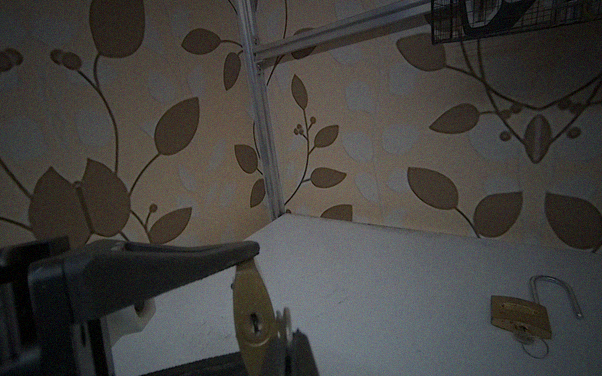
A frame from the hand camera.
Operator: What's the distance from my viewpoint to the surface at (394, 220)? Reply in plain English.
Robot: Maybe 709 millimetres.
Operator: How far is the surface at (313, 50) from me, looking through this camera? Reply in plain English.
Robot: The camera is 705 millimetres from the surface at (313, 50).
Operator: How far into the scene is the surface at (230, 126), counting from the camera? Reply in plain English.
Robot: It's 763 millimetres away.
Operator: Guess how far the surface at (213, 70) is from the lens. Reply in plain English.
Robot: The depth is 709 millimetres.
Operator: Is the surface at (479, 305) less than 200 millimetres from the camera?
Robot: nope
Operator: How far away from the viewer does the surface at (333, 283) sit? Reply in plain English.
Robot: The camera is 512 millimetres from the surface at (333, 283).
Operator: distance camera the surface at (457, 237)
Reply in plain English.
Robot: Somewhere near 596 millimetres.
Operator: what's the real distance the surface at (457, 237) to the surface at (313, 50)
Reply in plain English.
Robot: approx 495 millimetres
